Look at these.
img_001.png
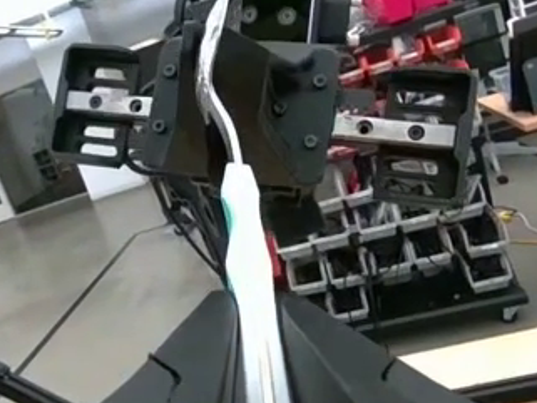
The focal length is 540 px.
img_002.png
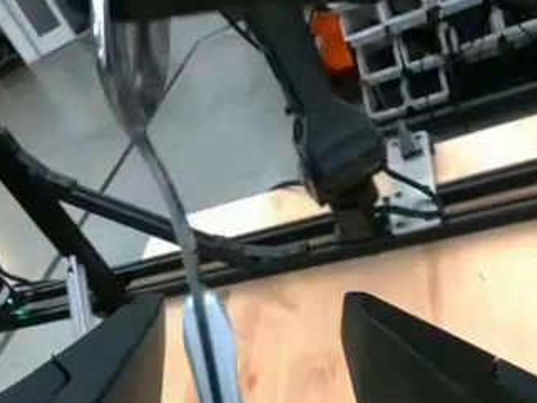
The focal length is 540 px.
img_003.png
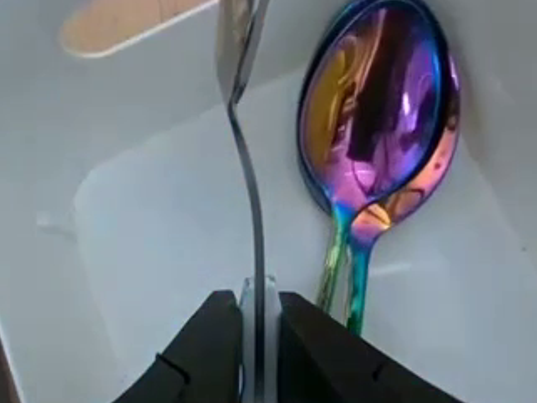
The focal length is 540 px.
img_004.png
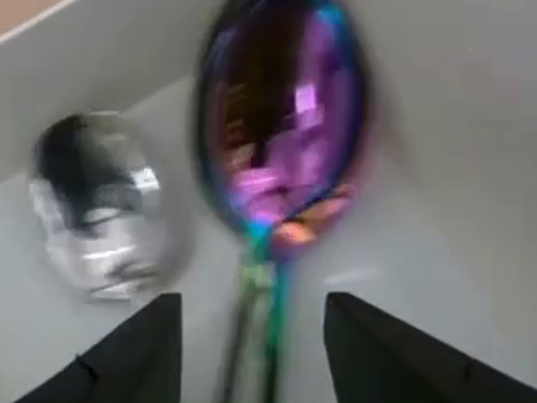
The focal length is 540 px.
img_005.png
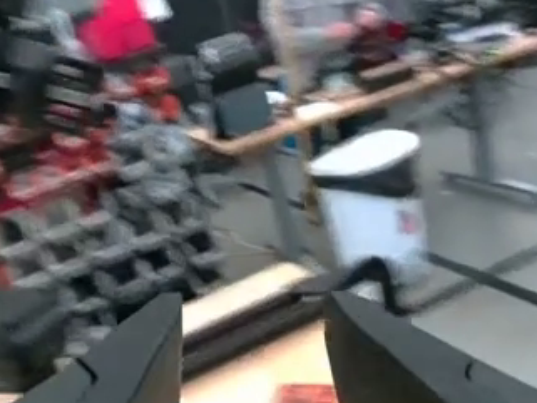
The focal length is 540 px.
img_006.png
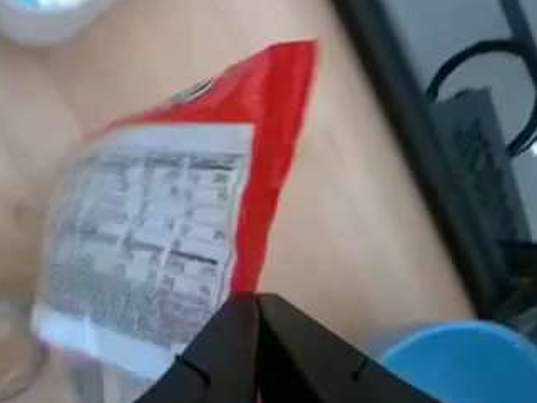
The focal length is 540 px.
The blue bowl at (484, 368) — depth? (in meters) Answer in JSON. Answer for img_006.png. {"value_m": 0.289}
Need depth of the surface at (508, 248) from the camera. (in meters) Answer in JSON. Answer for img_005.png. {"value_m": 2.507}
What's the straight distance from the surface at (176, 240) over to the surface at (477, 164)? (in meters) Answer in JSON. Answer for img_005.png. {"value_m": 1.814}
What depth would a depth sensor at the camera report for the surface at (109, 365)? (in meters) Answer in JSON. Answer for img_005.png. {"value_m": 0.069}
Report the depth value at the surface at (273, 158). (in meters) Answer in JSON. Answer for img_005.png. {"value_m": 2.626}
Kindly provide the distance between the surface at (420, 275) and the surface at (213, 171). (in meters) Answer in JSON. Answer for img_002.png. {"value_m": 2.280}
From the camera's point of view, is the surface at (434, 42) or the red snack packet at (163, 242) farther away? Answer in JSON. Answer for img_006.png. {"value": "surface at (434, 42)"}
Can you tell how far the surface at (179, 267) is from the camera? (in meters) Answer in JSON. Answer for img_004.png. {"value_m": 0.142}
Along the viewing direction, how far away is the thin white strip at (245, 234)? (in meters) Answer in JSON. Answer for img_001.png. {"value_m": 0.110}
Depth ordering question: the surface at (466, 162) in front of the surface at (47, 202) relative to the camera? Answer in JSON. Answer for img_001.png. {"value": true}
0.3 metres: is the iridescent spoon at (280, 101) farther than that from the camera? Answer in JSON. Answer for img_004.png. {"value": false}
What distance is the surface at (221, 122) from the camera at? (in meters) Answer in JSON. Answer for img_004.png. {"value_m": 0.132}
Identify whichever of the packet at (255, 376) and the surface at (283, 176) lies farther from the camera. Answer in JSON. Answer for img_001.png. {"value": "surface at (283, 176)"}
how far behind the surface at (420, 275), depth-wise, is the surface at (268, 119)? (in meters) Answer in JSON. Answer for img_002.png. {"value_m": 2.421}
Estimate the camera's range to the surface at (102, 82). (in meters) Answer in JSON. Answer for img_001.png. {"value_m": 0.260}
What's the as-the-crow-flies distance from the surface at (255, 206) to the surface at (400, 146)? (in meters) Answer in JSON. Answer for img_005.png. {"value_m": 1.663}
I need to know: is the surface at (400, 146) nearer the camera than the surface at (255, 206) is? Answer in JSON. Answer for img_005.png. {"value": true}
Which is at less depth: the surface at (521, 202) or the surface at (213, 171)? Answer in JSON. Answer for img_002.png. {"value": "surface at (521, 202)"}
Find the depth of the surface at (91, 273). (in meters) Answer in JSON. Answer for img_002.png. {"value_m": 0.710}
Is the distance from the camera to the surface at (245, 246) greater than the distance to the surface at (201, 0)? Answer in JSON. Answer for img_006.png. {"value": false}
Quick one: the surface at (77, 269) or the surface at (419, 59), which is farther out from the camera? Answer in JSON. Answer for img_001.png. {"value": "surface at (77, 269)"}
